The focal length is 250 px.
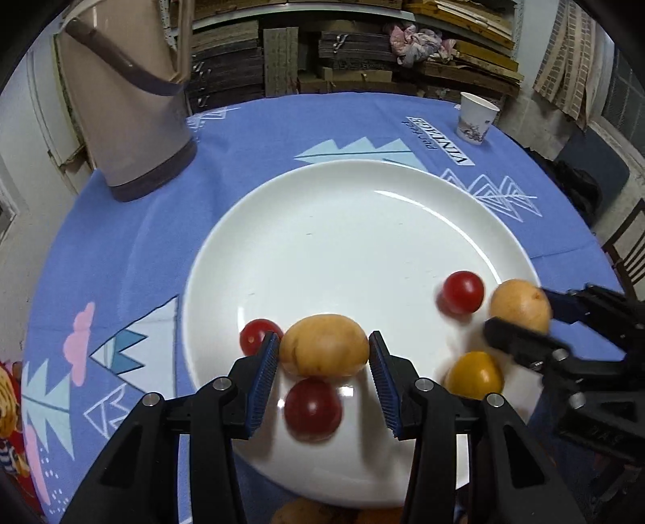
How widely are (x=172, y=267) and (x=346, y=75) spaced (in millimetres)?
1235

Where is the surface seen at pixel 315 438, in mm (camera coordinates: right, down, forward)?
(-4, 81, 104)

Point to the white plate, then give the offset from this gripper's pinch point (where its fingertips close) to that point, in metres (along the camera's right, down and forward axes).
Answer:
(363, 193), offset (0.036, -0.108, 0.086)

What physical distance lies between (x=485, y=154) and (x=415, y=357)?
1.232 feet

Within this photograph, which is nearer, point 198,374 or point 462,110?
point 198,374

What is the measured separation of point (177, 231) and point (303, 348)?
19.6 cm

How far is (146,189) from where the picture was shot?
0.258 metres

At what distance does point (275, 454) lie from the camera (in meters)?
0.100

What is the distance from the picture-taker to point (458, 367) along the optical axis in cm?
11.6

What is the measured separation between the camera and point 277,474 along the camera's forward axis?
3.45 inches

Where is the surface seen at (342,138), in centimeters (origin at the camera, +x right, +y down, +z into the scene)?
(2.6, -19.2, 31.4)

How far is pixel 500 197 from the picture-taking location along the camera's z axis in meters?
0.254

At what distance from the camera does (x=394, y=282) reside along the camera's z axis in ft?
0.584

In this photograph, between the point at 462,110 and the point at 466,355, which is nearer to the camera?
the point at 466,355

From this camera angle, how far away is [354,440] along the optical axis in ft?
0.390

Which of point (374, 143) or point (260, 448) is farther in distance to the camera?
point (374, 143)

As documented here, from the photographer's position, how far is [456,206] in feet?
0.650

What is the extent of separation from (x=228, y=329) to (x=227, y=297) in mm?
23
